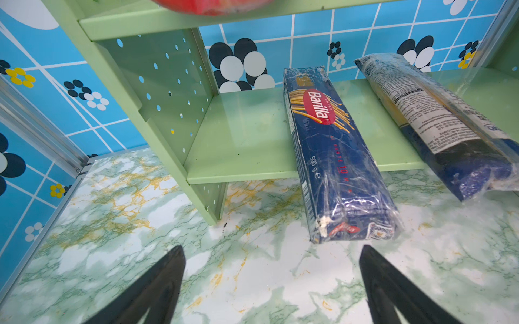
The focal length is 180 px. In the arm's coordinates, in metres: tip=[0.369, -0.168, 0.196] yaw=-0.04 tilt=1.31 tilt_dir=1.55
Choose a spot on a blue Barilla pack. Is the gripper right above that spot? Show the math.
Blue Barilla pack: at (352, 211)
Where the gripper would land: (281, 318)
Gap right in the image ~ 0.060 m
Gap up in the image ~ 0.034 m
Image right, in the arm's axes = (cos(yaw), sin(yaw)) = (cos(-0.04), sin(-0.04)) = (0.999, -0.040)
Image up, in the arm's axes = (-sin(yaw), cos(yaw)) = (0.040, 0.999)
Move = gap right * image right + gap up * image up = 0.060 * (0.999, -0.040) + 0.034 * (0.040, 0.999) = (0.061, 0.032) m
New position = tip + move = (0.369, -0.168) + (0.061, 0.032) = (0.430, -0.136) m
Length of the move = sqrt(0.061**2 + 0.032**2) = 0.069 m
Lined up (within 0.02 m)? 0.069 >= 0.02, so no
